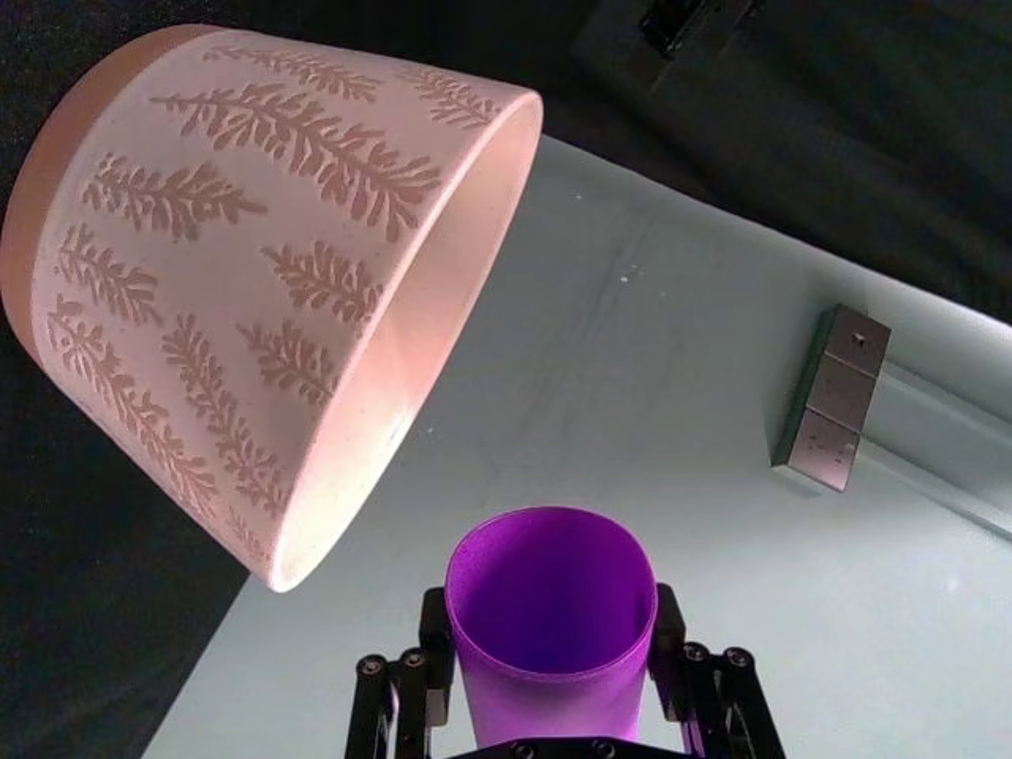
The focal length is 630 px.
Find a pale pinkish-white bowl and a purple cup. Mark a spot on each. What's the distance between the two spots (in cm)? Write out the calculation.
Pale pinkish-white bowl: at (255, 225), depth ≈ 10.1 cm
Purple cup: at (549, 584), depth ≈ 16.7 cm
Difference across the image ≈ 9.6 cm
Depth difference = 16.7 - 10.1 = 6.6 cm
Distance = √(difference across the image² + depth difference²) = √(9.6² + 6.6²) = 11.6 cm
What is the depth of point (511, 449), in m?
0.788
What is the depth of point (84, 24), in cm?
11.3
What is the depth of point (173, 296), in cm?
10.4
